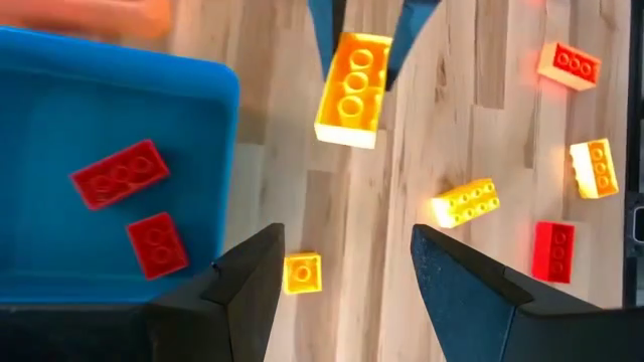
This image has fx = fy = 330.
For an arm entering from the left edge of the camera's view, which of the red block at (133, 169) or the yellow block at (347, 117) is first in line? Answer: The red block
If the image is given a quarter turn counterclockwise, would the yellow block at (347, 117) end up above or below the red block at (133, 169)? Answer: Above
Treated as a south-up map, would the small orange block at (303, 264) lie to the north of the red block at (133, 169)? Answer: Yes
